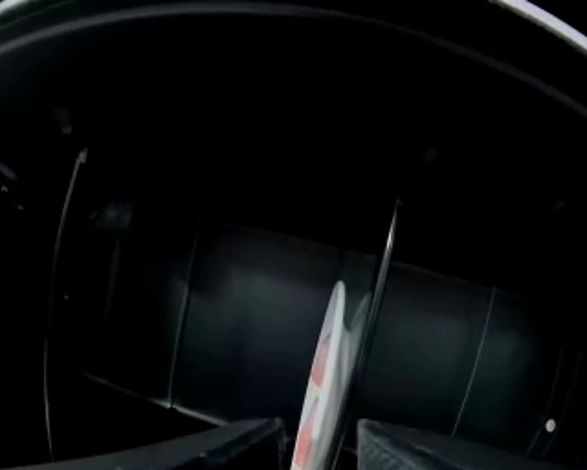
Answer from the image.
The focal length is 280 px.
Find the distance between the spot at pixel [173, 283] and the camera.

about 359 mm

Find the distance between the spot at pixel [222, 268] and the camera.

about 353 mm

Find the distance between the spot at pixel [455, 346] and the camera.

about 310 mm

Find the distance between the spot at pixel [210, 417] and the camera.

about 325 mm

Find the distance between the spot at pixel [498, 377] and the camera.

about 298 mm

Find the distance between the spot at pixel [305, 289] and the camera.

about 337 mm

